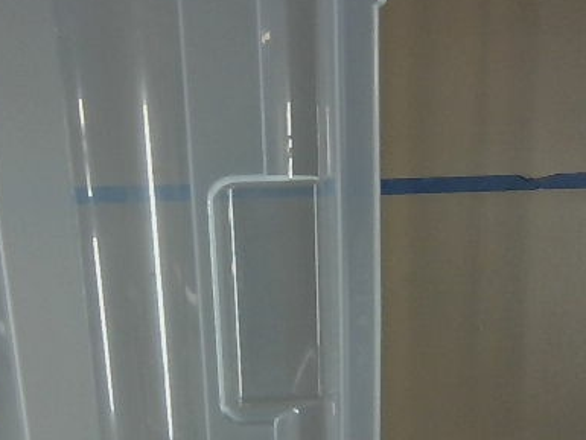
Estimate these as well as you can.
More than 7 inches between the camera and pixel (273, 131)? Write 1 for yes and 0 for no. 1
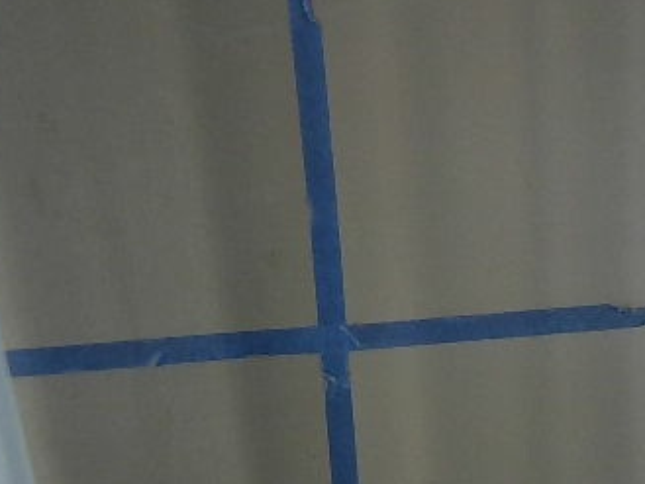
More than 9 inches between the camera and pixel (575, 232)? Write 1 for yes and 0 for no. 1
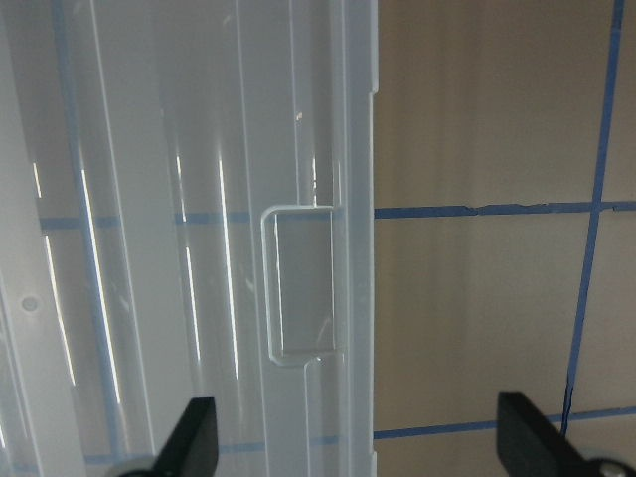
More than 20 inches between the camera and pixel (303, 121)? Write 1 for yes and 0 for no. 0
